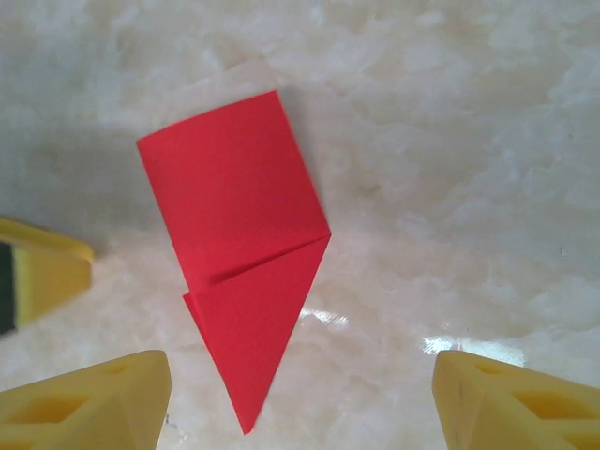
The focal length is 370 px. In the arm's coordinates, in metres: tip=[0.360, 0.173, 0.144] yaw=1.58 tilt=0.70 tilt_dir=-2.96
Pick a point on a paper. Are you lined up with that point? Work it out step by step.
Paper: pixel (245, 217)
Where the gripper would land if lowered vertically: (333, 339)
Offset right in the image ≈ -0.052 m
Offset up in the image ≈ 0.074 m
Image right, in the arm's axes = (cos(yaw), sin(yaw)) = (cos(1.58), sin(1.58)) = (-0.009, 1.000)
Image up, in the arm's axes = (-sin(yaw), cos(yaw)) = (-1.000, -0.009)
Move = offset right · image right + offset up · image up = -0.052 · (-0.009, 1.000) + 0.074 · (-1.000, -0.009) = (-0.074, -0.053) m
Goal = tip + move = (0.360, 0.173) + (-0.074, -0.053) = (0.286, 0.120) m
Length of the move = √((-0.074)² + (-0.053)²) = 0.091 m
Lined up (within 0.02 m)? 0.091 ≥ 0.02, so no
